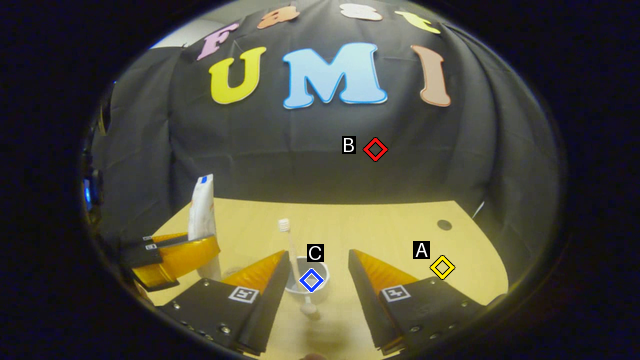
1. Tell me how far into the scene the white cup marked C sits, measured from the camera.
25.5 cm
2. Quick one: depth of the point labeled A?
23.5 cm
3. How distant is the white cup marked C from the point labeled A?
29.8 cm
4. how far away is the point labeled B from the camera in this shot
51.1 cm
